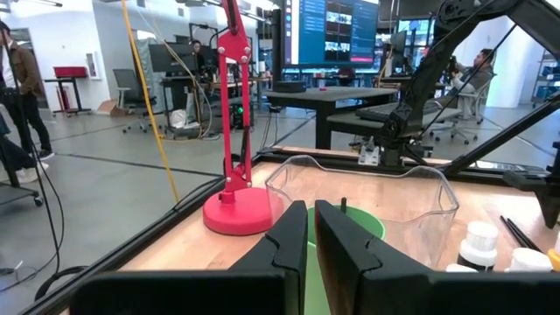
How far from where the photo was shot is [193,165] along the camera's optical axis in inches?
131.59

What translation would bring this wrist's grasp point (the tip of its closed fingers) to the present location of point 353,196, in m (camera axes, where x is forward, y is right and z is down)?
(0.501, 0.142, 0.058)

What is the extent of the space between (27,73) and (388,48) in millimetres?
4376

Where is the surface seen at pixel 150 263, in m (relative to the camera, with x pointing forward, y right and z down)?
(0.409, -0.192, 0.150)

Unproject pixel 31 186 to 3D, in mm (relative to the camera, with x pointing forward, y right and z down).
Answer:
(2724, -2433, 256)

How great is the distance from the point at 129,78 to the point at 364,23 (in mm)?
4466

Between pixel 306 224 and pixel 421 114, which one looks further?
pixel 421 114

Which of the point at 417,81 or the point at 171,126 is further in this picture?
the point at 171,126

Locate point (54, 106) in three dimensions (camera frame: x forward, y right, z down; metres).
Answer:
(5.442, -4.419, -1.051)

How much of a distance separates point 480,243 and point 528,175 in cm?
31.4

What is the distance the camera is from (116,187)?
2.76 m

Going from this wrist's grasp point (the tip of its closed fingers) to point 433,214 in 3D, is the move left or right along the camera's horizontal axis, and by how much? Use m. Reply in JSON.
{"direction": "right", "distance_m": 0.168}

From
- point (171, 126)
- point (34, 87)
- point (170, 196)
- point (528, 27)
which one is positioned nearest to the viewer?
point (528, 27)

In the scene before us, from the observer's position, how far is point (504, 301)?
3.6cm

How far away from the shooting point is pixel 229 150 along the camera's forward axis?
1.632 ft

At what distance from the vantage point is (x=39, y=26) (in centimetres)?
504.4

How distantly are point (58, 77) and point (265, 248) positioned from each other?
6.85m

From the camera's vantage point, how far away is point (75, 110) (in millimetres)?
5469

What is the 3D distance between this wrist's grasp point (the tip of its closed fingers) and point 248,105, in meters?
0.39

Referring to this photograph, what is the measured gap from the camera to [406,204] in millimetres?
549

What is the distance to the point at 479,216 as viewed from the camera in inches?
20.60

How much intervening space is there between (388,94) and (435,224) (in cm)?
120.6

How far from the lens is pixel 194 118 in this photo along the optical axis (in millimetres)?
4788

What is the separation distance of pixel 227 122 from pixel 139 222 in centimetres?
201.3

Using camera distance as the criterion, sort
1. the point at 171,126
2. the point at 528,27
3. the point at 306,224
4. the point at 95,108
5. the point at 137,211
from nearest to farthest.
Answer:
the point at 306,224 → the point at 528,27 → the point at 137,211 → the point at 171,126 → the point at 95,108

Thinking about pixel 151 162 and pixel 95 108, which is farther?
pixel 95 108

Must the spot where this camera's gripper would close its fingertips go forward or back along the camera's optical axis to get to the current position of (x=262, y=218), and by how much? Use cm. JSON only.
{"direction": "forward", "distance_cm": 37.4}
